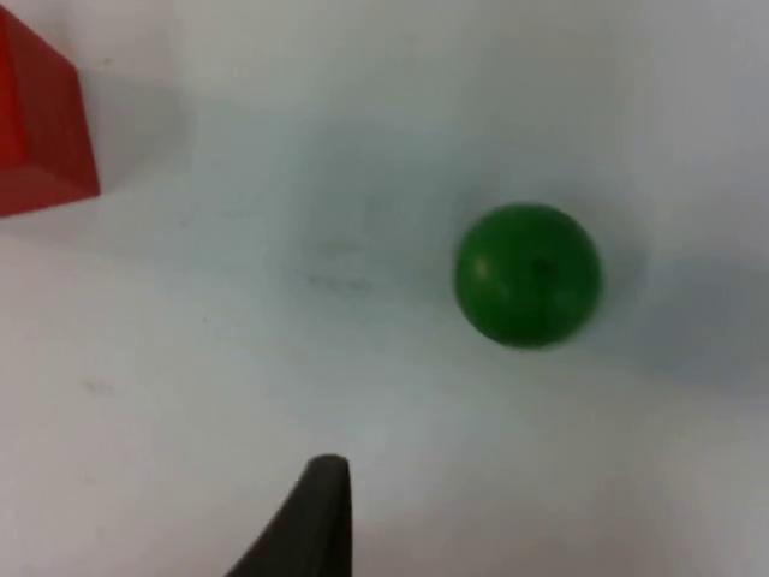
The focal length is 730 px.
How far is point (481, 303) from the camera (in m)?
0.217
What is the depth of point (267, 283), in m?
0.254
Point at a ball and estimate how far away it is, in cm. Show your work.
Position in the image: (528, 274)
Endpoints: (453, 275), (602, 275)
Apparent span = 602 - 453 = 149 px
Real span: about 4.5 cm
Depth = focal length * real span / apparent span = 730 * 4.5 / 149 = 22.0 cm
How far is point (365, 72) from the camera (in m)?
0.261
